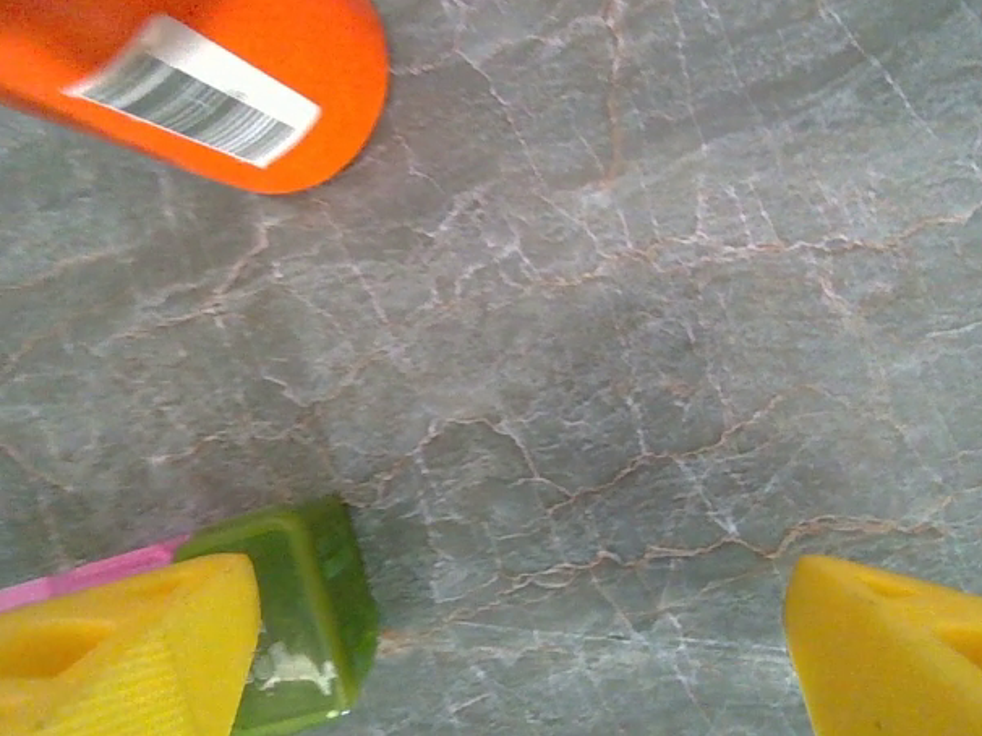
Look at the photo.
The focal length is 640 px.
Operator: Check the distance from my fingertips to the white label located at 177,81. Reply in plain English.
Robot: I estimate 86mm.
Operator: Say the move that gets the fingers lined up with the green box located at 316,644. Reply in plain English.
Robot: Correction is 38mm left and 28mm down.
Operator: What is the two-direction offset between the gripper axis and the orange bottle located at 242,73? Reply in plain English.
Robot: The gripper should go 42mm left and 68mm up.
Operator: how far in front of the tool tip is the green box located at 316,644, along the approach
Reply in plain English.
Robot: About 12mm along the axis.
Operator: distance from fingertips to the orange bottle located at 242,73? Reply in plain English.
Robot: 87mm in a straight line.
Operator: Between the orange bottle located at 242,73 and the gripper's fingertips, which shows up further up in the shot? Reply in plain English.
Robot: The orange bottle located at 242,73 is further up in the shot.
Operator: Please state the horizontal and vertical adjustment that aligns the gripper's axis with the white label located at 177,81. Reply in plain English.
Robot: It's 47mm left and 68mm up.
